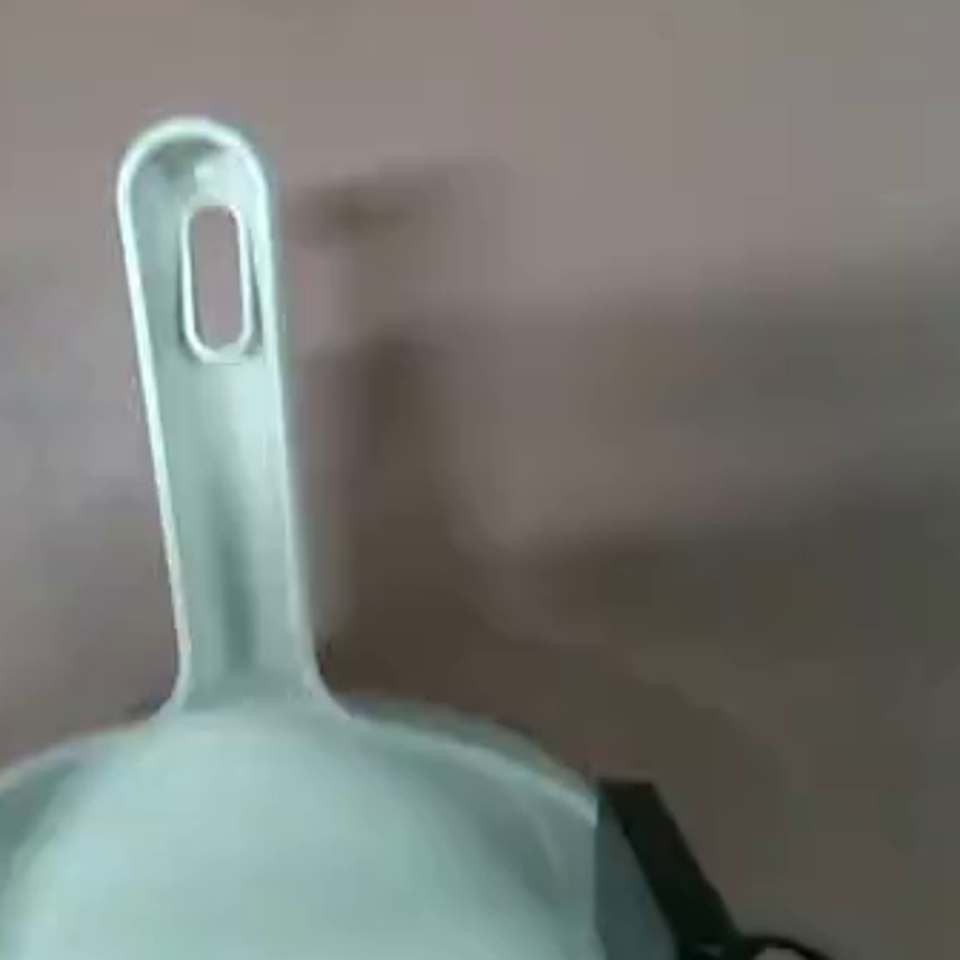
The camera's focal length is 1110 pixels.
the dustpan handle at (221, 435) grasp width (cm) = 3
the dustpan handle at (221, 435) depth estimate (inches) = 10
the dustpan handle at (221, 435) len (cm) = 13
